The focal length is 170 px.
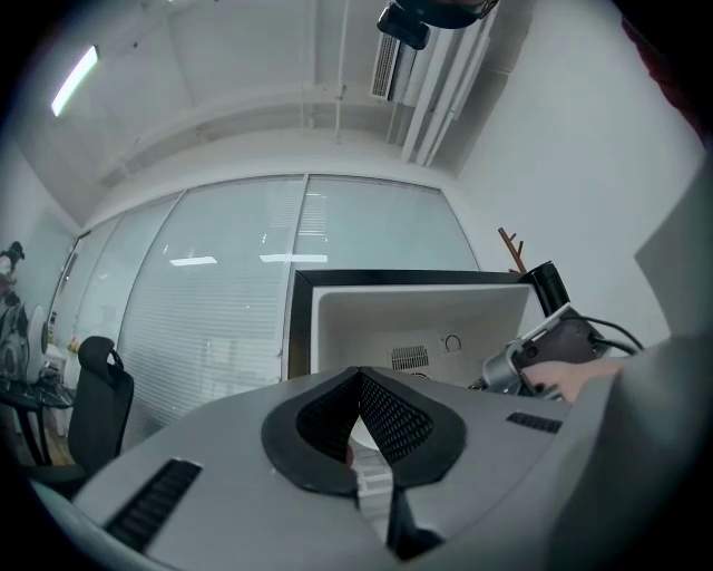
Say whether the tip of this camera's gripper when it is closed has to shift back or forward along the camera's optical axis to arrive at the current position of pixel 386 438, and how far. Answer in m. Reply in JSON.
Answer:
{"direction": "back", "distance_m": 0.035}

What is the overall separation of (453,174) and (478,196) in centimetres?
45.6

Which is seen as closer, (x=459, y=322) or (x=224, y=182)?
(x=459, y=322)

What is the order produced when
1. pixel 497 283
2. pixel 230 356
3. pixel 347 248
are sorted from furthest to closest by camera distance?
pixel 347 248, pixel 230 356, pixel 497 283

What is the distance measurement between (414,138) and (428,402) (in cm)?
171.8

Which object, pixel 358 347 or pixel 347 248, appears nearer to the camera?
pixel 358 347

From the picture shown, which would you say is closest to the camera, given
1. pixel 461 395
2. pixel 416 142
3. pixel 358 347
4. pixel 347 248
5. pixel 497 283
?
pixel 461 395

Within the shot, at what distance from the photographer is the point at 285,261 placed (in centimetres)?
74.3

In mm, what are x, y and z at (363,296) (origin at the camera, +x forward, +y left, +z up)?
(187, -7, -13)

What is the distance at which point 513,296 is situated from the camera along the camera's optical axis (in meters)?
0.23

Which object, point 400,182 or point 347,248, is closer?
point 347,248

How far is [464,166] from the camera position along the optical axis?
1181 millimetres

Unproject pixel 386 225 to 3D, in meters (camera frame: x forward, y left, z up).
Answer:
(0.918, -0.163, 0.331)

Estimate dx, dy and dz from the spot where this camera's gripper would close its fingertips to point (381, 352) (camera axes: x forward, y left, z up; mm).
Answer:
(241, -45, -98)

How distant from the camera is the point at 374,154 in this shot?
51.24 inches

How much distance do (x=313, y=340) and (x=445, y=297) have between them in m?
0.17

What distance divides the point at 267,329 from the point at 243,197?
35.43 inches

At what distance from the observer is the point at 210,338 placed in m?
0.55

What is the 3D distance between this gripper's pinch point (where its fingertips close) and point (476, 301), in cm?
22.6

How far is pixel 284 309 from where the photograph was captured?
64.2cm

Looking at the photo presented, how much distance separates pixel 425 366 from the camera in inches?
13.49

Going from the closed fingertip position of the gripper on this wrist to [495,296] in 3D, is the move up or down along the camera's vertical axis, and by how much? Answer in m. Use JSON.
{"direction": "up", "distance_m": 0.034}

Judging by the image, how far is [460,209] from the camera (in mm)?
1097

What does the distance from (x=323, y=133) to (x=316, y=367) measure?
218.0cm

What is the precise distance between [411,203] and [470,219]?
0.47 meters

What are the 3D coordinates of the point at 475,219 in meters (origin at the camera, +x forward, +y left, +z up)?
(1.068, -0.887, 0.490)

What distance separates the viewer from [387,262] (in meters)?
0.81
